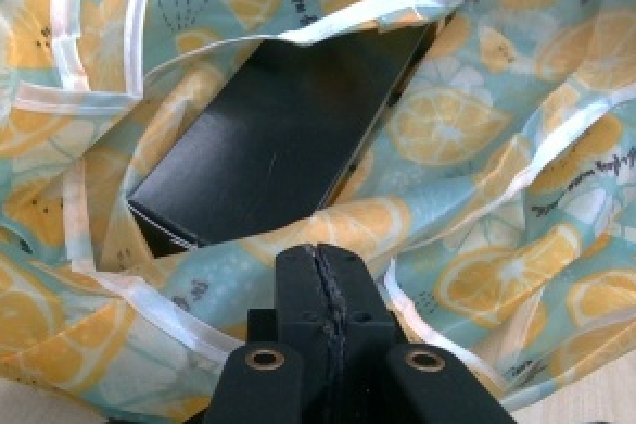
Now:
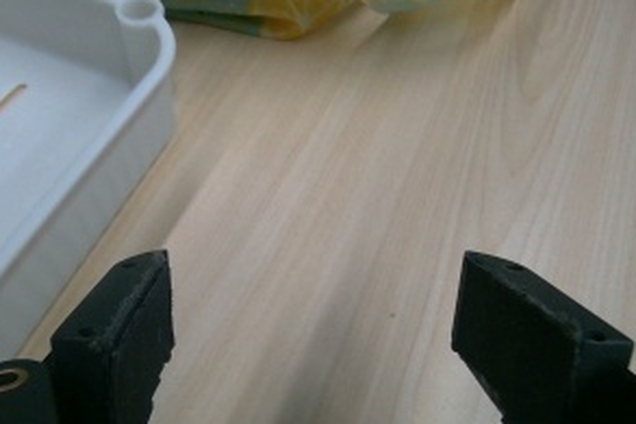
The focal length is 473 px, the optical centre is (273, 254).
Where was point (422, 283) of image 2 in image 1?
out of view
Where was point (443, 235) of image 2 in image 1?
out of view
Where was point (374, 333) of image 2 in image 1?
out of view
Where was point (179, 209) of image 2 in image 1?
out of view
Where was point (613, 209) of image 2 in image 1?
out of view
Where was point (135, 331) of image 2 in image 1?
on the gripper
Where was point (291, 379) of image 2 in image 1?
out of view
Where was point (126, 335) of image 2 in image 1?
on the gripper
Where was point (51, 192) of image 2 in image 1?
out of view
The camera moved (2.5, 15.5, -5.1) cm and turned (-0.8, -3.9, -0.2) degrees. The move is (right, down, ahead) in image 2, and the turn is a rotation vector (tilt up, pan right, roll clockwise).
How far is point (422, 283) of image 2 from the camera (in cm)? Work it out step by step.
Match in image 1: out of view, so can't triangulate
Estimated depth ≈ 16.4 cm
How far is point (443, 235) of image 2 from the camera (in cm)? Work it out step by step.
Match in image 1: out of view, so can't triangulate
Estimated depth ≈ 17.3 cm
